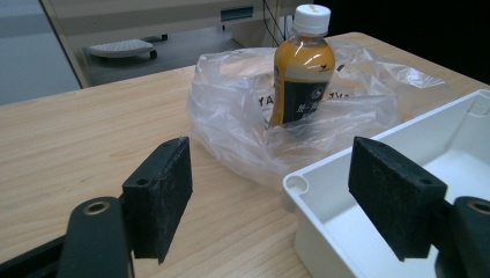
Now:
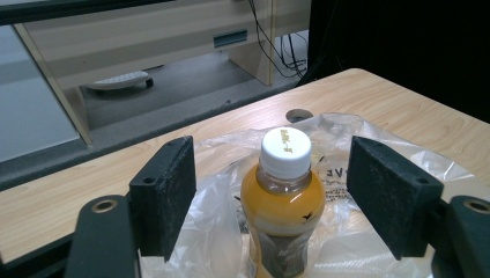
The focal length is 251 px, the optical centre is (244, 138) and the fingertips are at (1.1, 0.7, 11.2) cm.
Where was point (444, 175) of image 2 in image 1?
[423, 84]
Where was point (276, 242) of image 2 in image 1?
[298, 89]
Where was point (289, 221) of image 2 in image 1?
[310, 68]
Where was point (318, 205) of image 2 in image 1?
[330, 62]
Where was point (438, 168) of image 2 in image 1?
[419, 79]
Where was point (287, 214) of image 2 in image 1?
[309, 63]
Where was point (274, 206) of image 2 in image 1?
[301, 57]
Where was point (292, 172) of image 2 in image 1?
[318, 27]
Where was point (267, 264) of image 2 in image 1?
[287, 117]
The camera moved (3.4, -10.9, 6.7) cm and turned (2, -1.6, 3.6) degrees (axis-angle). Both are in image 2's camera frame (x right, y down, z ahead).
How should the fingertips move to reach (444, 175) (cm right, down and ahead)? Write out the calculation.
In image 1: (423, 84)
Lens distortion: small
Without the rotation = (423, 84) rotated by (-2, 1.6, -3.6) degrees = (429, 81)
Shift in y = 81 − 175 = -94 px
Pixels from centre = 81 − 138 = -57 px
Depth = (focal length × move down − pixels from centre × move ahead) ÷ shift = (251 × (-10.9) − (-57) × 6.7) ÷ (-94) = (-2735.9 − (-381.9)) ÷ (-94) = -2354 ÷ (-94) = 25.0 cm
Right of the camera ≈ 20.2 cm
Down from the camera ≈ 3.7 cm
From the fingertips = (right, down, depth) − fingertips = (20.2, 3.7, 25.0) − (1.1, 0.7, 11.2) = (19.1, 3.0, 13.8) cm
Between the fingers? no
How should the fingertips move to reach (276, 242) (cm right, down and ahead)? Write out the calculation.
In image 1: (298, 89)
Lens distortion: small
Without the rotation = (298, 89) rotated by (-2, 1.6, -3.6) degrees = (302, 94)
Shift in y = 94 − 242 = -148 px
Pixels from centre = 94 − 138 = -44 px
Depth = (focal length × move down − pixels from centre × move ahead) ÷ shift = (251 × (-10.9) − (-44) × 6.7) ÷ (-148) = (-2735.9 − (-294.8)) ÷ (-148) = -2441.1 ÷ (-148) = 16.5 cm
Right of the camera = (x − centre x) × depth ÷ focal length = (276 − 244) × 16.5 ÷ 251 = 2.1 cm
Down from the camera = (y − centre y) × depth ÷ focal length = (242 − 138) × 16.5 ÷ 251 = 6.8 cm
From the fingertips = (right, down, depth) − fingertips = (2.1, 6.8, 16.5) − (1.1, 0.7, 11.2) = (1.0, 6.1, 5.3) cm
Between the fingers? no
